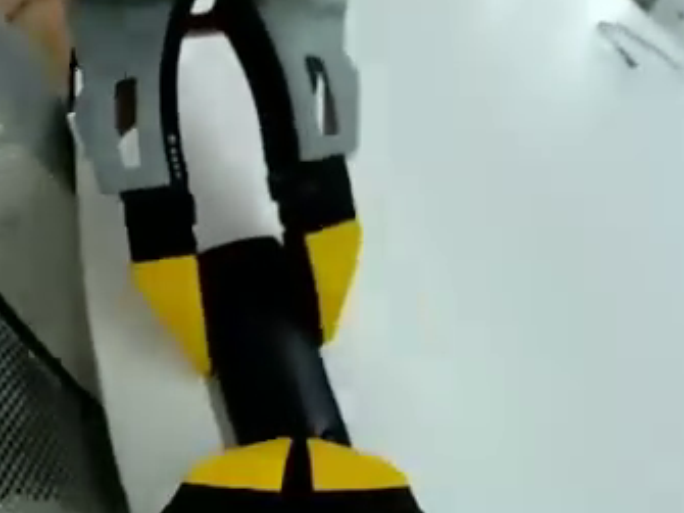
Tell me which of pixel (607, 281) and pixel (333, 344) sits nearer to the lens.
(a) pixel (333, 344)
(b) pixel (607, 281)
-> a
is pixel (301, 201) further away than 3 inches from cam
(a) Yes
(b) No
-> a
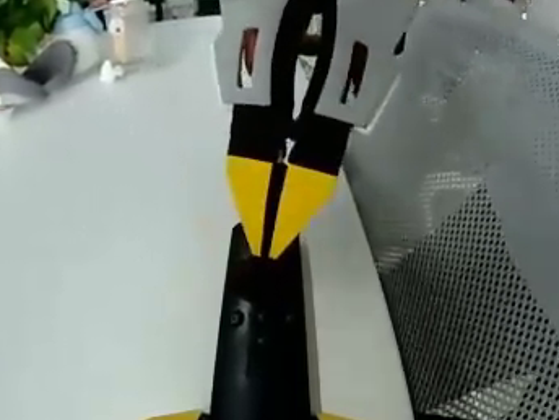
Tell me which of pixel (44, 69) and pixel (259, 339) sits nearer to the lens.
(a) pixel (44, 69)
(b) pixel (259, 339)
-> b
is pixel (82, 2) further away than 32 inches from cam
(a) No
(b) Yes
-> a
